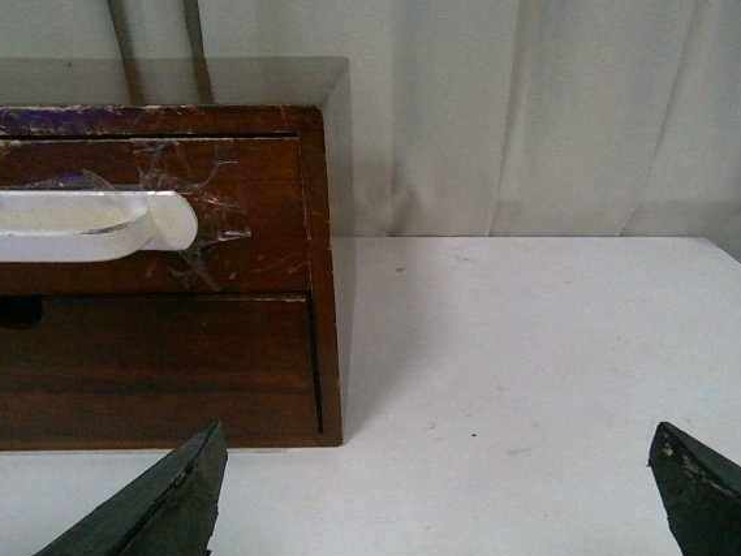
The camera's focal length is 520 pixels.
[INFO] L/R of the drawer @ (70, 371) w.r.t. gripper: left
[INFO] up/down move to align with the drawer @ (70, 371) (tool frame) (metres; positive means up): -0.109
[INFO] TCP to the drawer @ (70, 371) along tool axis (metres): 0.169
